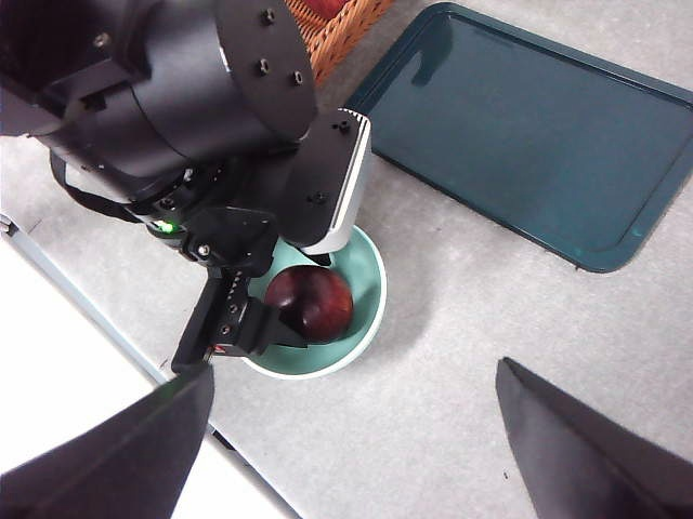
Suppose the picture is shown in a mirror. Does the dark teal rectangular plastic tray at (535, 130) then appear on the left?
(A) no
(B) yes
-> B
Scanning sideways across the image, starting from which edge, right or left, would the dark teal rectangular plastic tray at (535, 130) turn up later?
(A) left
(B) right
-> A
